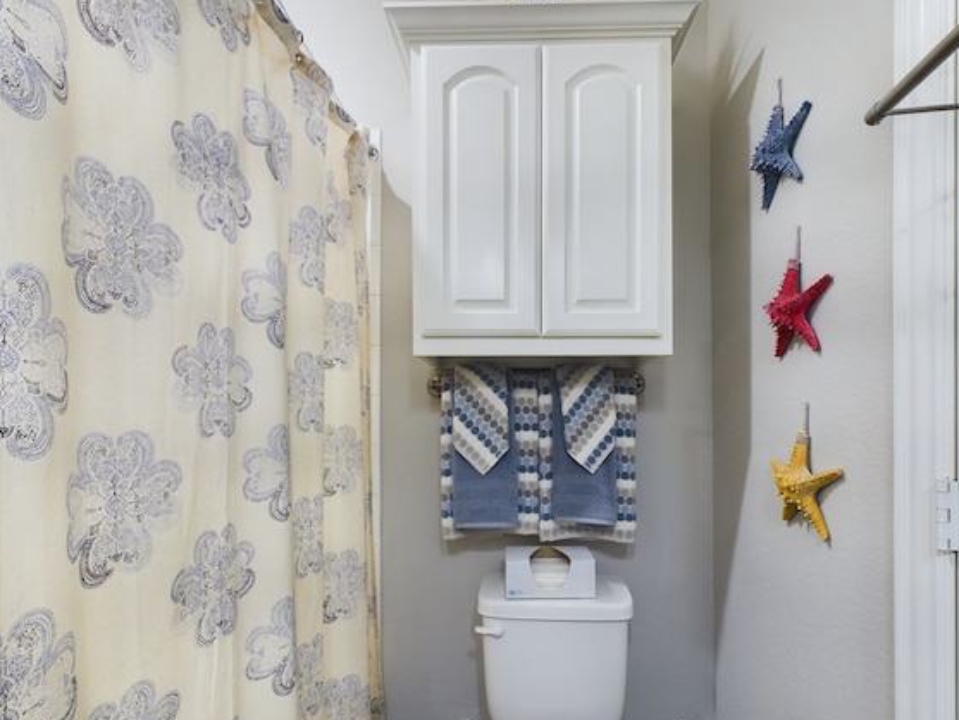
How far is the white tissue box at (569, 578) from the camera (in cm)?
130.4
